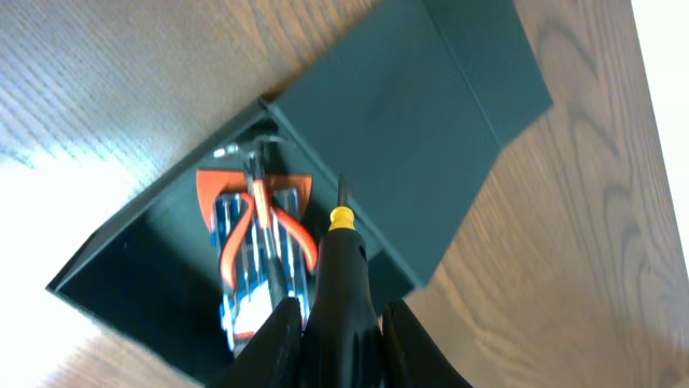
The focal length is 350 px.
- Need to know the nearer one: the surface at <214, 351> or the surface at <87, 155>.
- the surface at <87, 155>
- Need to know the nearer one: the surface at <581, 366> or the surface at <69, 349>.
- the surface at <69, 349>
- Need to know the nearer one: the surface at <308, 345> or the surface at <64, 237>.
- the surface at <308, 345>
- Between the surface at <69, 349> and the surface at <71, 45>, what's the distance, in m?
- 0.26 meters
